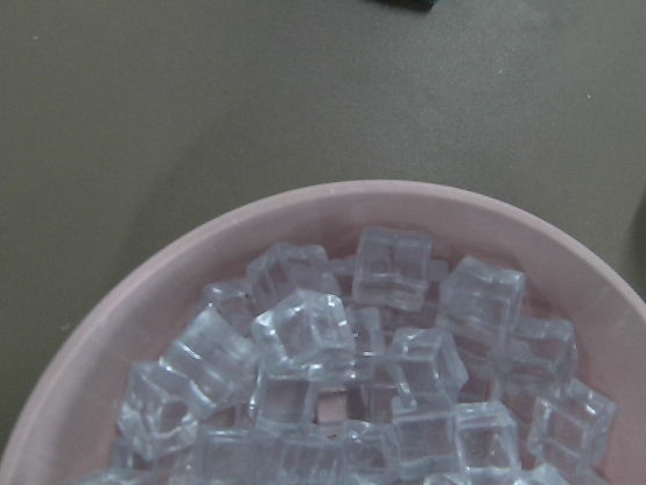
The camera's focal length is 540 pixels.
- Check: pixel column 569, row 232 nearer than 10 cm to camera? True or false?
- false
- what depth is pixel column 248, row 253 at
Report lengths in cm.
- Pixel column 248, row 253 sits about 17.8 cm away.
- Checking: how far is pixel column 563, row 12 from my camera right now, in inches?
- 10.3 in or so.
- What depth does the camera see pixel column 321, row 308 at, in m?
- Roughly 0.175 m from the viewpoint.
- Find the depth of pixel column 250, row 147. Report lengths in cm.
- About 24.2 cm from the camera.
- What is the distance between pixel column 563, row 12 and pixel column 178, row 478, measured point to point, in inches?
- Just about 10.4 in.
